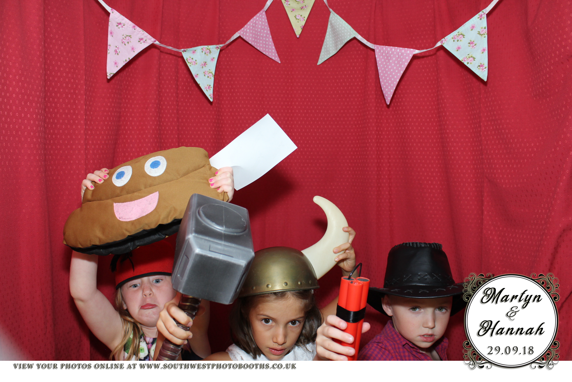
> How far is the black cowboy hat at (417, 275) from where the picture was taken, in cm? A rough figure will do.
131 centimeters.
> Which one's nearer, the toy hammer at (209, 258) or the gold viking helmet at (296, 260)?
The toy hammer.
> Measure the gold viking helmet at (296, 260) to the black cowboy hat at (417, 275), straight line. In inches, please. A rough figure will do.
12 inches.
